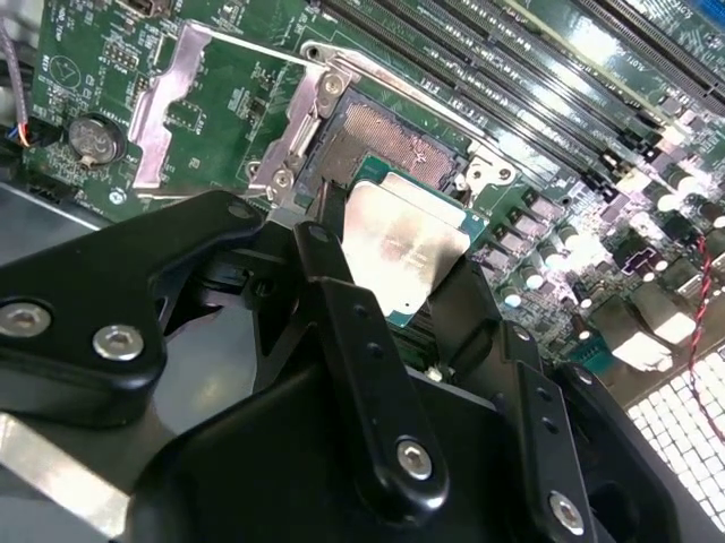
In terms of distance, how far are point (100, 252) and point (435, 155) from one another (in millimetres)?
144

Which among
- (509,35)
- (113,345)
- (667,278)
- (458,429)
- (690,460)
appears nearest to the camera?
(113,345)

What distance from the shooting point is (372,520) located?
5.8 cm

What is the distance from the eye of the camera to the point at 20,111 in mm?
172

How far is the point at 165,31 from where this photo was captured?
0.171 metres

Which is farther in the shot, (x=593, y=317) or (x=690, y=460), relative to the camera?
(x=593, y=317)

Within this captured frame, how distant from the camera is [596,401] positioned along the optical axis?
105 mm

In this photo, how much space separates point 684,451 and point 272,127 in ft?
0.736

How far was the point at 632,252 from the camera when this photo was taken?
0.666 feet

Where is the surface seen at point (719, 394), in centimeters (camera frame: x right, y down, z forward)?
(15.3, 5.3, 18.9)

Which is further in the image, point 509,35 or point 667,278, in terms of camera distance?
point 667,278

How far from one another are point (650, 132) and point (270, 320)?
162mm

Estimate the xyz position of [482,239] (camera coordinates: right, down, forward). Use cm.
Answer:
(5.8, -1.4, 21.4)

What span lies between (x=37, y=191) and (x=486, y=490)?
230 millimetres

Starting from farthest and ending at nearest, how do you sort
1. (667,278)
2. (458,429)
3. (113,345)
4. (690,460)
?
(667,278), (690,460), (458,429), (113,345)

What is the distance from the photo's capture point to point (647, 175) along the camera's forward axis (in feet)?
0.574

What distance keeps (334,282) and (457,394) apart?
0.111 feet

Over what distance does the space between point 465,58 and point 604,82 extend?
0.055 meters

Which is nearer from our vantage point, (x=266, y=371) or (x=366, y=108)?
(x=266, y=371)

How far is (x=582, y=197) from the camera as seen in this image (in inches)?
7.85

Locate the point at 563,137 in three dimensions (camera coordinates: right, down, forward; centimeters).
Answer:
(8.3, -5.4, 18.3)

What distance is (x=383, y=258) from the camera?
0.497 ft

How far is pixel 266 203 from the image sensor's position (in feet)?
0.683
